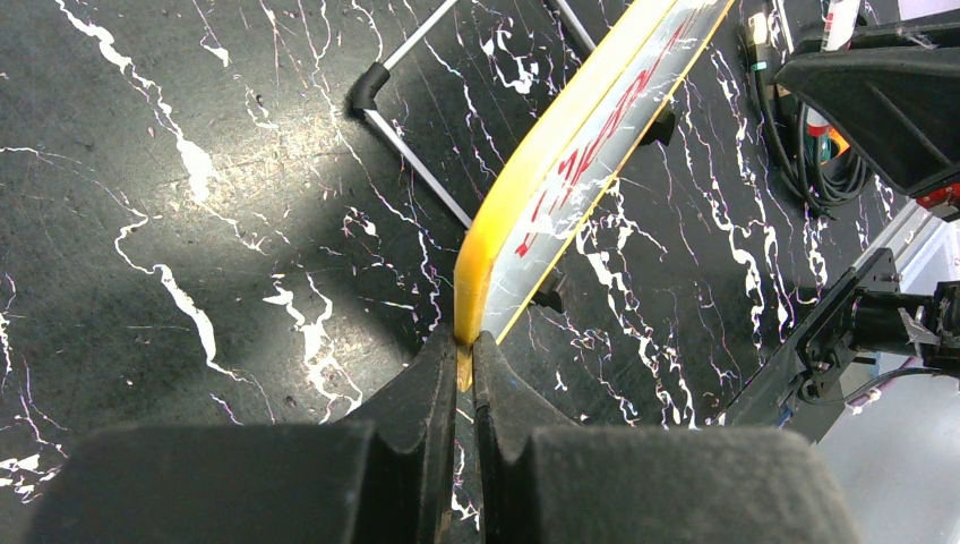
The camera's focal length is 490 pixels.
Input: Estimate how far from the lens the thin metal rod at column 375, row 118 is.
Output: Its depth is about 255 mm.
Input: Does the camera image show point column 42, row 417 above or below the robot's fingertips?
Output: In the camera image, point column 42, row 417 is below the robot's fingertips.
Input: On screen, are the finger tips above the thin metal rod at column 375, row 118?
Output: No.
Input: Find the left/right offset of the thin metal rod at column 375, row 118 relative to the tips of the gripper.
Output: It's 48 mm left.
